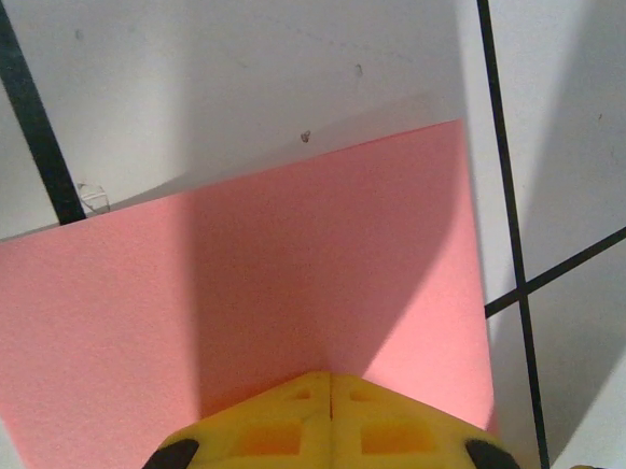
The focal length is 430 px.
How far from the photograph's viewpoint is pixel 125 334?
7.4 cm

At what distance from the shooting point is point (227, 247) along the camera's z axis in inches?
3.17

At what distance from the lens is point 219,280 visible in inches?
3.17

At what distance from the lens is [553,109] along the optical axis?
11.9 centimetres

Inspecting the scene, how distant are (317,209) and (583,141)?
0.303ft

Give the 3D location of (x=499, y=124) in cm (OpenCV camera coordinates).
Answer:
(4.8, -2.9, 11.0)

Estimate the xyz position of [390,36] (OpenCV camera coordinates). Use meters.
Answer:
(0.017, -0.043, 0.092)

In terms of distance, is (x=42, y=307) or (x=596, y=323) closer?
(x=42, y=307)

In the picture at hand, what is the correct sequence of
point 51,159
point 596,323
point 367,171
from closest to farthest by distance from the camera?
point 51,159 < point 367,171 < point 596,323

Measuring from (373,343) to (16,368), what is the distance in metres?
0.068

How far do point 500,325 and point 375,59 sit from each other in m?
0.079

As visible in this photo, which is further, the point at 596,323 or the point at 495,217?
the point at 596,323

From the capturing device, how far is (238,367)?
8.4 cm

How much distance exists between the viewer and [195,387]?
81 mm

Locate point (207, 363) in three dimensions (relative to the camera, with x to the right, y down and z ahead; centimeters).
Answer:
(-2.0, 2.5, 8.1)

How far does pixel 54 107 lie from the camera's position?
66mm

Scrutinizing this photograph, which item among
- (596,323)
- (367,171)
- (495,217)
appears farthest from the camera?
(596,323)

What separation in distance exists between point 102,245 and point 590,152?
0.136 meters

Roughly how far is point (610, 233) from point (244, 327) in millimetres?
126

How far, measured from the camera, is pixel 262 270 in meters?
0.084

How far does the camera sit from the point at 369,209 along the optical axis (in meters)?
0.093

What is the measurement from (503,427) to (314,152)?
100 mm

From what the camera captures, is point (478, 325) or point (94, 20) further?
point (478, 325)
